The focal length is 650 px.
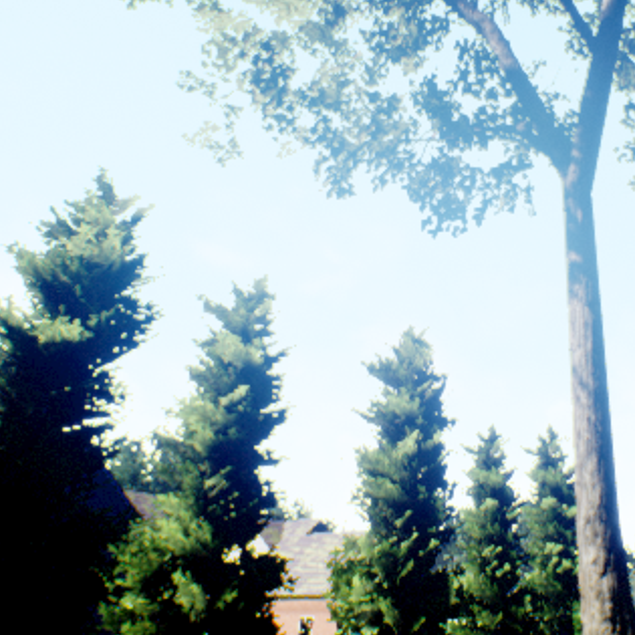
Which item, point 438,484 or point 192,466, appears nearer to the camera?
point 192,466

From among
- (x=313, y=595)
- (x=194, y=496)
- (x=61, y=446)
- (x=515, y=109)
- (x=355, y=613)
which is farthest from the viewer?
(x=313, y=595)

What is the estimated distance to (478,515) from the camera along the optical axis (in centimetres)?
3240

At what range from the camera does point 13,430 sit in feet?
53.4

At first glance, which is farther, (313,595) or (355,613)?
(313,595)

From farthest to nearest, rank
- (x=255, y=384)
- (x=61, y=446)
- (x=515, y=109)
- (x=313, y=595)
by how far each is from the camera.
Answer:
(x=313, y=595) > (x=255, y=384) > (x=61, y=446) > (x=515, y=109)

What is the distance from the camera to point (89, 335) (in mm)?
16390

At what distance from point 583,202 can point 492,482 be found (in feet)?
84.5

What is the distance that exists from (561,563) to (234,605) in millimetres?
24504

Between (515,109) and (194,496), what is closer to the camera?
(515,109)

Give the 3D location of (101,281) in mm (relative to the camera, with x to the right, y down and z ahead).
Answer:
(-5424, -1101, 18430)

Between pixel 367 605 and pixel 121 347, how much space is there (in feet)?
47.6

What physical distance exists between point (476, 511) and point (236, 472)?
16570 millimetres

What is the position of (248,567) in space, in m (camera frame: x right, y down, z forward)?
(-1.72, 7.17, 20.98)

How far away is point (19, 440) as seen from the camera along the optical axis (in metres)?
16.8

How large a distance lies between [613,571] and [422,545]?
64.8 ft

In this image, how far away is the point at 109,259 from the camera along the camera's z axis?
17884 mm

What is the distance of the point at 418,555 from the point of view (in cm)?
2677

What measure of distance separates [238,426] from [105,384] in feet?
17.6

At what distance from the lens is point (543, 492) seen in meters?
38.5

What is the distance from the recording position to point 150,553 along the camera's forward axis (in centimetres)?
2006

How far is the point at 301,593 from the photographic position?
1845 inches

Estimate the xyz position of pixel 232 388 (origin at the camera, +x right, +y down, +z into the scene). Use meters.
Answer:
(-2.50, 2.14, 22.53)
